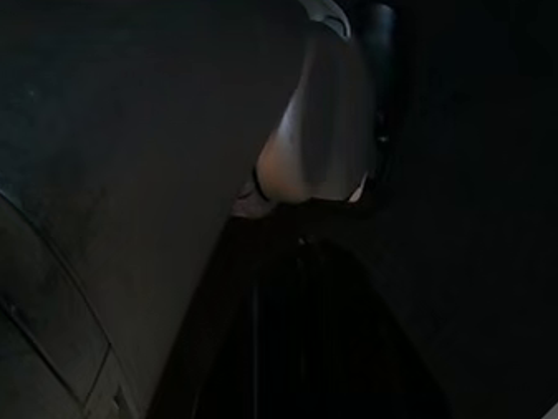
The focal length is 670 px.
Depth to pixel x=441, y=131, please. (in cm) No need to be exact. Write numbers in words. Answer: sixty-nine centimetres
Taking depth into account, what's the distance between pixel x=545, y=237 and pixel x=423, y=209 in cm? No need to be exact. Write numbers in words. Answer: twelve centimetres
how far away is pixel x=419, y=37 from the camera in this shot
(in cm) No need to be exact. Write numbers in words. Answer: sixty-seven centimetres
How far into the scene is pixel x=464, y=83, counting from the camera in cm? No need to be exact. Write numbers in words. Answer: sixty-seven centimetres
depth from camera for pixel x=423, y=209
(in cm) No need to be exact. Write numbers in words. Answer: seventy-two centimetres
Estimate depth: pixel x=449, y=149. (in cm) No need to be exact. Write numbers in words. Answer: sixty-nine centimetres
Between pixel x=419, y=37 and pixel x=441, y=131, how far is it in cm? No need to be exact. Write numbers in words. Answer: nine centimetres
